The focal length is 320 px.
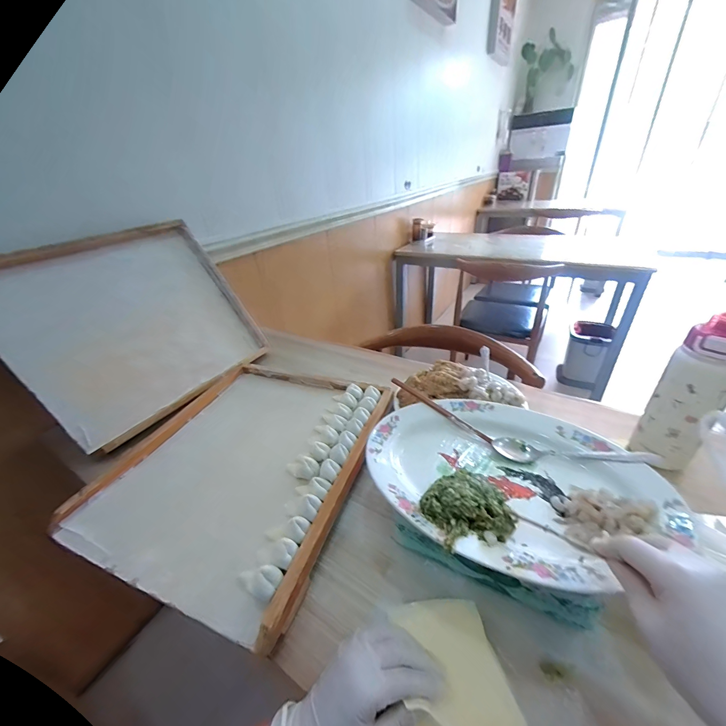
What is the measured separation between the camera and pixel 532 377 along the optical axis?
742 mm

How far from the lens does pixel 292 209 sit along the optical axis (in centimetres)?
129.7

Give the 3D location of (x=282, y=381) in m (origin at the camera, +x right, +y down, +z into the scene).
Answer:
(-0.195, 0.046, 0.766)

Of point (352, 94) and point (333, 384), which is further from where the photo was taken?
point (352, 94)

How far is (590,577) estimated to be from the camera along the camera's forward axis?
286 millimetres

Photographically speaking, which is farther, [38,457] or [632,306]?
[632,306]

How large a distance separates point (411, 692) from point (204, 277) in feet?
3.053

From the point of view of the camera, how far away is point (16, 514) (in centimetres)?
68.0

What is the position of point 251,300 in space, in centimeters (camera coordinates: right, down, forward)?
(-44.4, -24.8, 126.8)

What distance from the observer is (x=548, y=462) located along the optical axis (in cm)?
41.7

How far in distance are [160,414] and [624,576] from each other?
2.566 feet

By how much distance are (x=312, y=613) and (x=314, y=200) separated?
142.4cm

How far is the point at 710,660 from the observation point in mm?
184

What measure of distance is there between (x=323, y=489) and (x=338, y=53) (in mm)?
1636

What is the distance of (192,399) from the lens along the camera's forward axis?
71.9cm

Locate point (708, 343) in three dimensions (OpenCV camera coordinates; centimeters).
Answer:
(42.3, -2.4, 38.8)

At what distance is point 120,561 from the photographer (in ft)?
1.446

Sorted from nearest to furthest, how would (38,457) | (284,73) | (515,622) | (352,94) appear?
(515,622) → (38,457) → (284,73) → (352,94)

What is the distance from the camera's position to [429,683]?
285 millimetres

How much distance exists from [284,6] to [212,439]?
1.354 metres

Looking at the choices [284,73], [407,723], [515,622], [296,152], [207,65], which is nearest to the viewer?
[407,723]

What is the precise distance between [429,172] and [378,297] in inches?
40.30

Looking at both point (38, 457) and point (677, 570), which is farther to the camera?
point (38, 457)
